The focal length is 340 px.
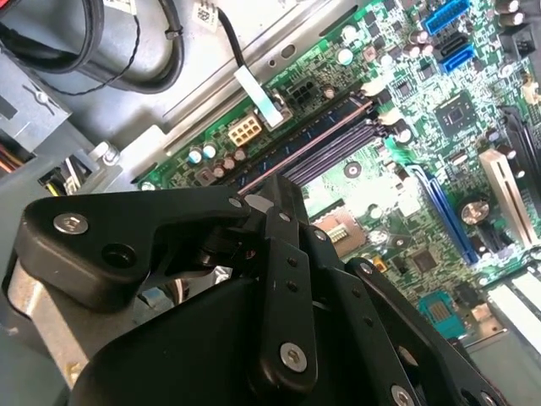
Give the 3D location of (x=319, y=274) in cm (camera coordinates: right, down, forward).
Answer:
(1.5, 2.2, 10.0)

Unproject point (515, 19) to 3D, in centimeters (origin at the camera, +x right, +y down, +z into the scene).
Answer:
(13.0, -9.7, 17.5)

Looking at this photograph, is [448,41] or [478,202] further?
[478,202]

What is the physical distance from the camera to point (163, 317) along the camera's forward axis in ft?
0.221

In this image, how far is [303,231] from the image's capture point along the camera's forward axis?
0.405 ft

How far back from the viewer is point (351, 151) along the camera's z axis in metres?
0.213

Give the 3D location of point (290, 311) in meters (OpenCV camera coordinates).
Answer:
(0.004, 0.024, 0.073)

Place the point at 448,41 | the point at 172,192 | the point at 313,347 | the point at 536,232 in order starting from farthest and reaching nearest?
the point at 536,232 → the point at 448,41 → the point at 172,192 → the point at 313,347

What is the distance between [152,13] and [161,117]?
6.0 cm

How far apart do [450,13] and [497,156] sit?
0.092 metres

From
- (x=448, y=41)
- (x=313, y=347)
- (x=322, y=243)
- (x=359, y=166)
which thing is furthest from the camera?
(x=359, y=166)

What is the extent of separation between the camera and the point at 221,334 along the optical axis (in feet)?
0.227

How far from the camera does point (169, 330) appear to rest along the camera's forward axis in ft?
0.211

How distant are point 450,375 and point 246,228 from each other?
2.70 inches

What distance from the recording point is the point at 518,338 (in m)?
0.242

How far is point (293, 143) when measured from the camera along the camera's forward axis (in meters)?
0.191

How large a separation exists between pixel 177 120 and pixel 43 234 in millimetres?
166

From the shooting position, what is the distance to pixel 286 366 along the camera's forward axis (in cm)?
6.0

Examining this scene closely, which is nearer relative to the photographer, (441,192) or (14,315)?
(14,315)

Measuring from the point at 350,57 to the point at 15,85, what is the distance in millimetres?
165

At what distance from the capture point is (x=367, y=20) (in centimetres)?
18.2

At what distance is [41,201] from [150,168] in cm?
16.0

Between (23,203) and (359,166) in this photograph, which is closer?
(23,203)
